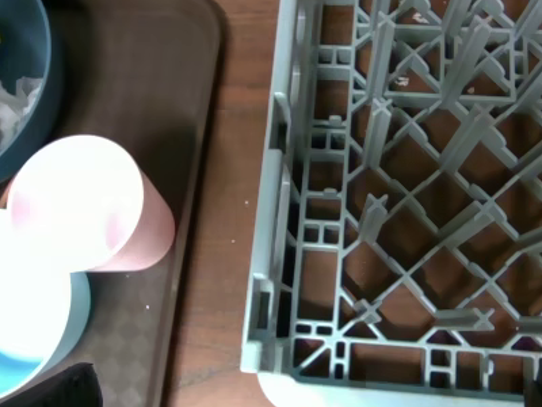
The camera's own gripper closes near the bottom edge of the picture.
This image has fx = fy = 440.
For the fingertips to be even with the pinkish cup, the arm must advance 19 cm.
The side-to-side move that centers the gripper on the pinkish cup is 14 cm left.
